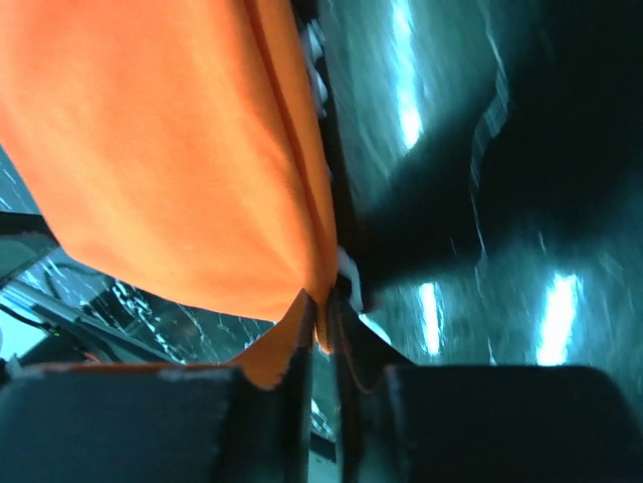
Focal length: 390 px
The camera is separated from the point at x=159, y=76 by 12 cm.
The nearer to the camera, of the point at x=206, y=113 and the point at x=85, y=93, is the point at x=206, y=113.
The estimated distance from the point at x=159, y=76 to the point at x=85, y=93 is 5 cm.
